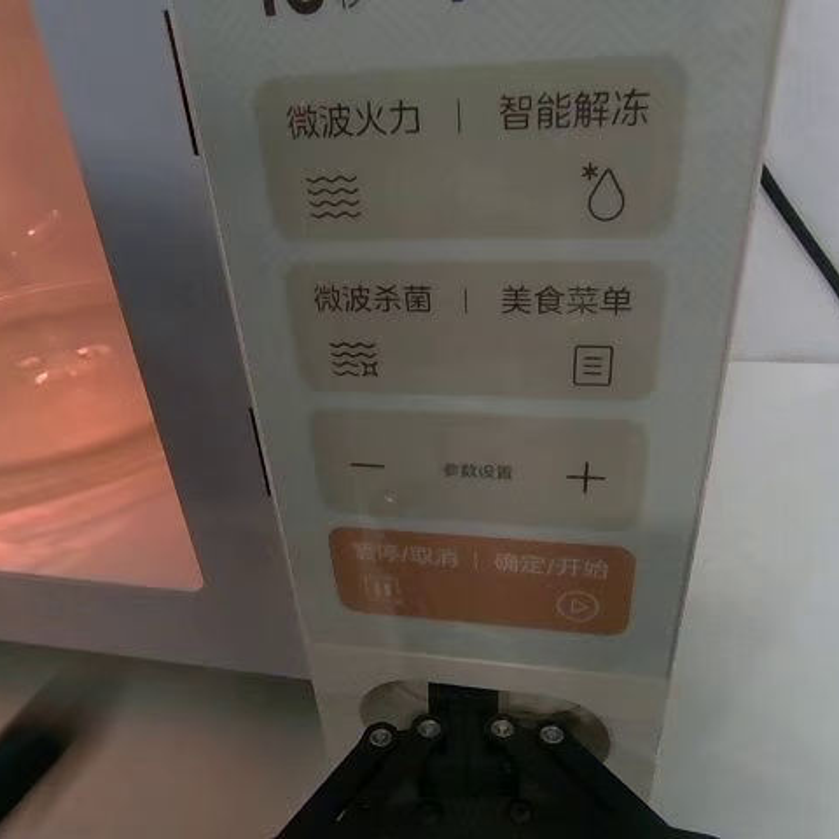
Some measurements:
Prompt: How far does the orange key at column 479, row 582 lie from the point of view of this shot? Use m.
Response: Maybe 0.132 m.

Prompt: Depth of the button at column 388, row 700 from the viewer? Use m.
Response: 0.149 m from the camera.

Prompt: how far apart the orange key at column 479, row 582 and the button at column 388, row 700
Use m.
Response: I get 0.038 m.

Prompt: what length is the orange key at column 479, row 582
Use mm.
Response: Looks like 58 mm.

